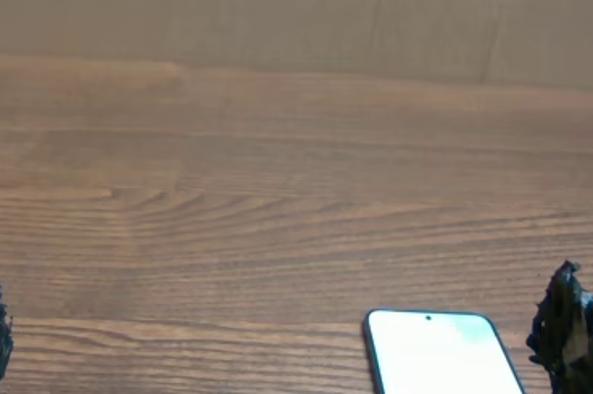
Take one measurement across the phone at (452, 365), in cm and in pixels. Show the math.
True size ≈ 7.7 cm
Edges: (373, 365), (511, 365)
Size in pixels = 511 - 373 = 138 px
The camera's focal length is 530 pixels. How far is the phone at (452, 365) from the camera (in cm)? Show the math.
Depth = focal length × true size / size in pixels = 530 × 7.7 / 138 = 29.6 cm
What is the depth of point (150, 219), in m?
0.372
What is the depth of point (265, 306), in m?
0.313
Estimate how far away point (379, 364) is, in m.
0.278
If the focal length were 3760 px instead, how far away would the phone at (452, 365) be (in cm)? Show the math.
Depth = focal length × true size / size in pixels = 3760 × 7.7 / 138 = 209.8 cm
